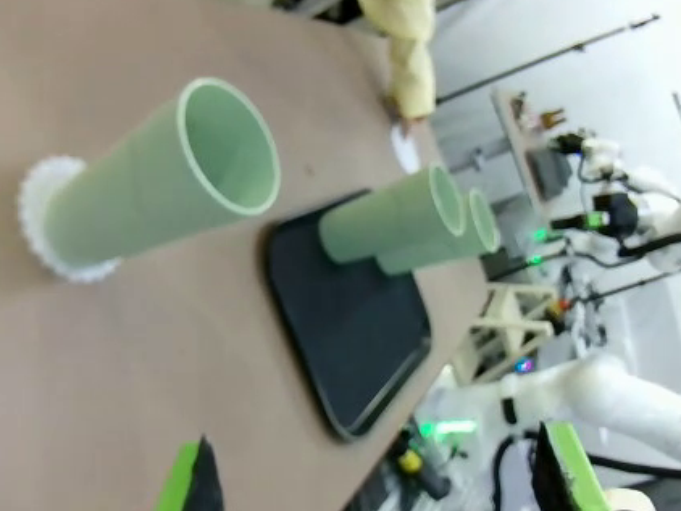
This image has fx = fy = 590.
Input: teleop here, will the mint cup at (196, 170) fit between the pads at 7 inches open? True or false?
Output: True
